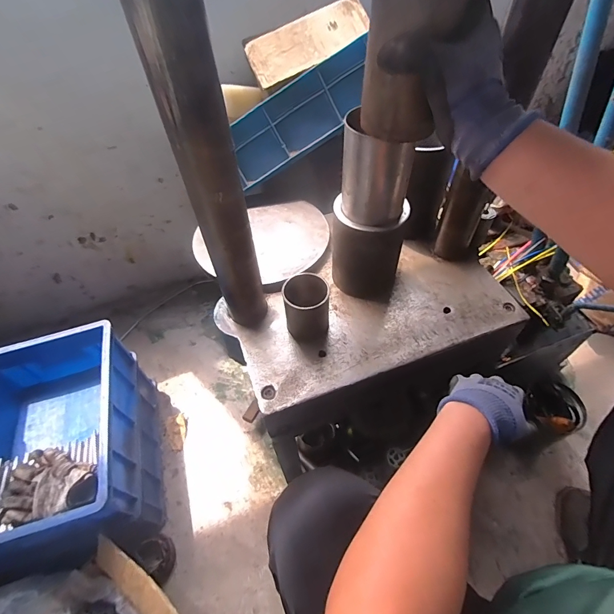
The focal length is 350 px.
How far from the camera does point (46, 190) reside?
90.9cm

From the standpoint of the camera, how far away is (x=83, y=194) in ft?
3.128

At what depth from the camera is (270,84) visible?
2.184ft

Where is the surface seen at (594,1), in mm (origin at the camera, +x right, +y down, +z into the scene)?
(381, -405, 467)

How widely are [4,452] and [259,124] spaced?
86.4cm

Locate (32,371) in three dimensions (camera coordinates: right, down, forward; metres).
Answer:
(-0.648, 0.152, 0.832)

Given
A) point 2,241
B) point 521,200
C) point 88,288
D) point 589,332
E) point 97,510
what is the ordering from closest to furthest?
point 521,200
point 97,510
point 589,332
point 2,241
point 88,288

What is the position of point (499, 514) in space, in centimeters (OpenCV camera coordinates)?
(42.7, 45.9, 78.1)

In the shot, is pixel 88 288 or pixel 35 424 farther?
pixel 88 288

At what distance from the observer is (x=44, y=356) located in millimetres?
828

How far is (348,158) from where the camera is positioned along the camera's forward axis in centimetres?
45.4

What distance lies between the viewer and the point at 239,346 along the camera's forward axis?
0.567 m

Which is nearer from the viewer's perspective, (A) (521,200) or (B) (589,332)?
(A) (521,200)

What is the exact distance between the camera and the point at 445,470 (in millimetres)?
350

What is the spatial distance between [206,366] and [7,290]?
2.003 feet

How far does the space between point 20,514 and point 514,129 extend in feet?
3.071

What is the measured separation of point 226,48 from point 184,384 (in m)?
0.857

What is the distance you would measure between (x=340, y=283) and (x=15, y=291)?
99.2 cm

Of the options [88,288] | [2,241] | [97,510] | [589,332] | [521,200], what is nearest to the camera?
[521,200]

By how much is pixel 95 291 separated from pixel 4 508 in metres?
0.658

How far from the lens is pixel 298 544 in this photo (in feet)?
1.260

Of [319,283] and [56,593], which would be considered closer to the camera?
[319,283]

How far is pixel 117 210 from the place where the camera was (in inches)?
39.95
